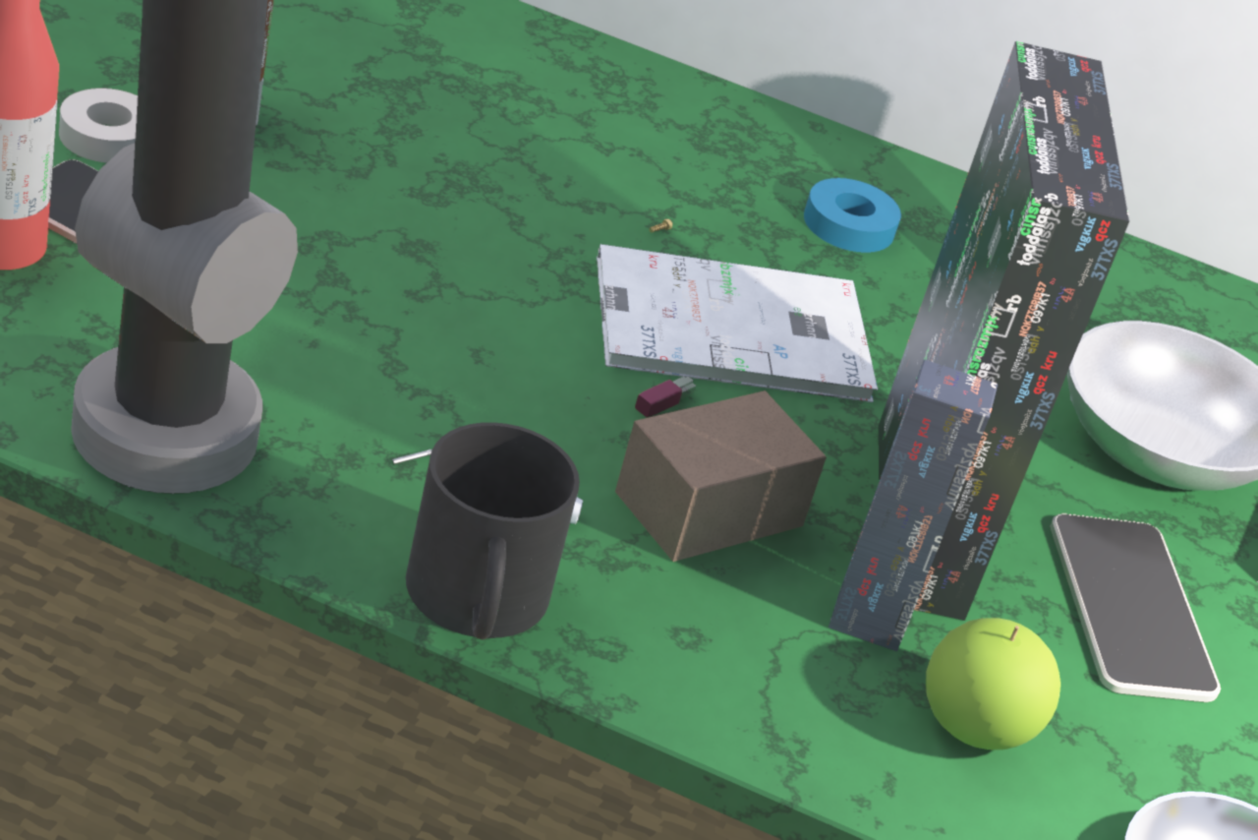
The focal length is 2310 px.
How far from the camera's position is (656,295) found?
1.622m

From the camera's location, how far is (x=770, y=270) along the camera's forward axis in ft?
5.506

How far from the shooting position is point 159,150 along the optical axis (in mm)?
1249

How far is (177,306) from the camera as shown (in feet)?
4.218

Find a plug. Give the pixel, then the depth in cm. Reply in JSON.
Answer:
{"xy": [663, 395], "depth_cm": 152.9}

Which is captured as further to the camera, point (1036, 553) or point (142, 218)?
point (1036, 553)

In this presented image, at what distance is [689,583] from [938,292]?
24.7 centimetres

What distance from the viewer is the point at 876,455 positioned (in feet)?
5.085

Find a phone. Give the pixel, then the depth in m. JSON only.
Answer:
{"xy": [1133, 609], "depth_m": 1.467}

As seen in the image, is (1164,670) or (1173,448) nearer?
(1164,670)

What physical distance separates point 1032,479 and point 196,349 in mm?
579

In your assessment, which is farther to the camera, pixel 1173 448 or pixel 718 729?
pixel 1173 448

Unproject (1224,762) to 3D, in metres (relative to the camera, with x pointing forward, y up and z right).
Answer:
(1.384, -0.205, 0.357)

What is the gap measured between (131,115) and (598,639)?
568mm

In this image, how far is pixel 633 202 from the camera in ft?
5.687

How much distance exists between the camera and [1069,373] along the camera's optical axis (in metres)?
1.591

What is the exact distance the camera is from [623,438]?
1.507 metres

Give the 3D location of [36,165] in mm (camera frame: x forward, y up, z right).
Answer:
(1470, 162, -377)

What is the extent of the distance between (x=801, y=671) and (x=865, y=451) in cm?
23.0
